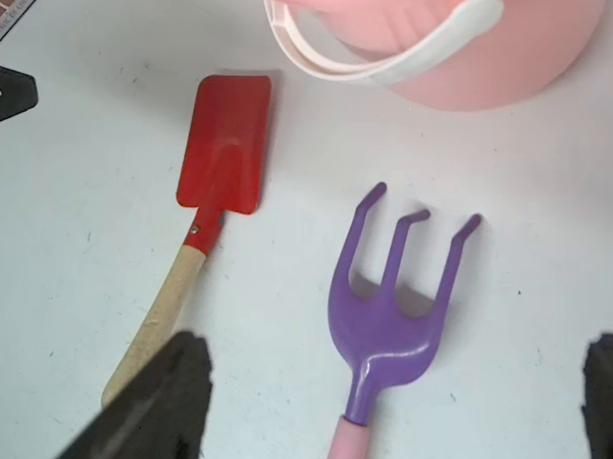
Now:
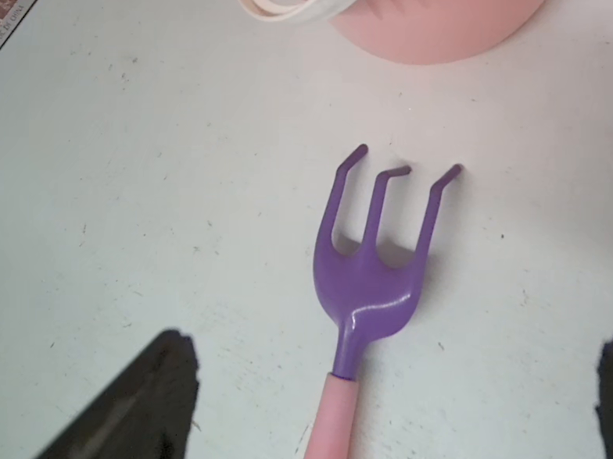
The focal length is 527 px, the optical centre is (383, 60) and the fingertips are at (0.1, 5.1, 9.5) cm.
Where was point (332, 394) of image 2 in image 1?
[343, 439]
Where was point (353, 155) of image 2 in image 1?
[372, 193]
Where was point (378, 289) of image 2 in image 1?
[395, 337]
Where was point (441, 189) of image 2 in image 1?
[462, 240]
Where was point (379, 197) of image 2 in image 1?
[400, 242]
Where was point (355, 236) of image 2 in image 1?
[373, 278]
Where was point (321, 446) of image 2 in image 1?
out of view
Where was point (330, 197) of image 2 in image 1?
[348, 235]
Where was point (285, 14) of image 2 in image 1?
[339, 74]
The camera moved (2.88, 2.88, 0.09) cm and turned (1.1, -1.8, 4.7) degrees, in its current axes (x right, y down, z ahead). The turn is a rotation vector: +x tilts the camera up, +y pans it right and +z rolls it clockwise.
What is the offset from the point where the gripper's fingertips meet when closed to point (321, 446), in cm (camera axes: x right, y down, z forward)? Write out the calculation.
In image 1: out of view, so can't triangulate
Depth ≈ 25.0 cm
Right of the camera ≈ -3.0 cm
Down from the camera ≈ 17.1 cm
From the fingertips = (right, down, depth) - fingertips = (-3.0, 17.1, 25.0) - (0.1, 5.1, 9.5) = (-3.1, 12.0, 15.5) cm
Between the fingers? no
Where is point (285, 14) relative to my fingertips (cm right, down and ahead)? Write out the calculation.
In image 1: (339, 74)
Lens distortion: small
Corrected for the turn = (339, 74) rotated by (-1.1, 1.8, -4.7) degrees = (357, 87)
Parallax in y = 87 - 14 = 73 px
Pixels from centre = 87 - 60 = 27 px
Depth = (focal length × move down - pixels from centre × move ahead) / parallax = (527 × 2.88 - 27 × 0.09) / 73 = (1517.76 - 2.43) / 73 = 1515.33 / 73 = 20.8 cm
Right of the camera = (x - centre x) × depth / focal length = (285 - 383) × 20.8 / 527 = -3.9 cm
Down from the camera = (y - centre y) × depth / focal length = (14 - 60) × 20.8 / 527 = -1.8 cm
From the fingertips = (right, down, depth) - fingertips = (-3.9, -1.8, 20.8) - (0.1, 5.1, 9.5) = (-4.0, -6.9, 11.3) cm
Between the fingers? no
